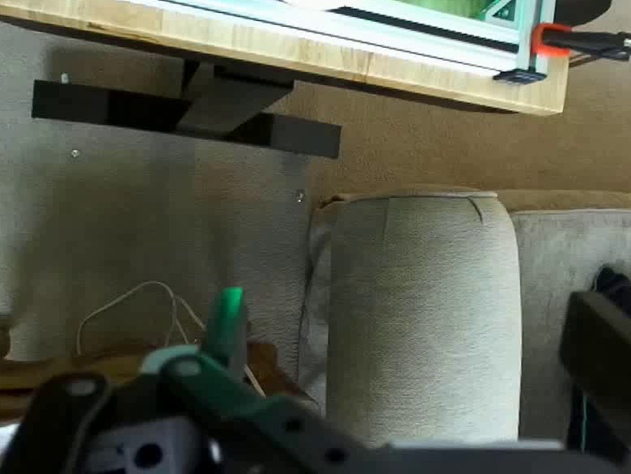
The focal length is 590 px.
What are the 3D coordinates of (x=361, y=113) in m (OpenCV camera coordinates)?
(0.108, -0.294, 1.430)

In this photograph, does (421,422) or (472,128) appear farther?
(472,128)

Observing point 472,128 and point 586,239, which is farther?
point 472,128

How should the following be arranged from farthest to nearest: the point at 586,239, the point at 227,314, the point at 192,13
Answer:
1. the point at 586,239
2. the point at 192,13
3. the point at 227,314

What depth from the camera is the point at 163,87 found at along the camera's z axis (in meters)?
1.279

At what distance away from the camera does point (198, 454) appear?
11.5 centimetres

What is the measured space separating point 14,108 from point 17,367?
574mm

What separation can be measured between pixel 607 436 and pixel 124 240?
3.180 feet

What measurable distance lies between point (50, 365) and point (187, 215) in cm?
49.6

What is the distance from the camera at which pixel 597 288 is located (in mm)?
1074

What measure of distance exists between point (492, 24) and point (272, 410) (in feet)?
1.927

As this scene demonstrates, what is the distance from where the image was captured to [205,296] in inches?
52.12

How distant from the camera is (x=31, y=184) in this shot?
47.33 inches

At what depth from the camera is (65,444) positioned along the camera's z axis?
0.296 ft

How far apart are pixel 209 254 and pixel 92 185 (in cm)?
29.0

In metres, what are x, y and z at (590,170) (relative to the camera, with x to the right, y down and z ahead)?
(0.747, -0.180, 1.654)

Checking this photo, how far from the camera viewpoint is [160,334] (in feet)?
4.249

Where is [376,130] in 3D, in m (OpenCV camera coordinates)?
(0.146, -0.257, 1.444)

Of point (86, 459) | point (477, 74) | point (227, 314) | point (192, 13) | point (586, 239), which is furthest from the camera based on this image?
point (586, 239)

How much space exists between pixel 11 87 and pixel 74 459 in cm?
128.4

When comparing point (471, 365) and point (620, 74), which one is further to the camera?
point (620, 74)

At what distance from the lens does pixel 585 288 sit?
1.079m

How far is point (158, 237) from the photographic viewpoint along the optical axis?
128.6cm
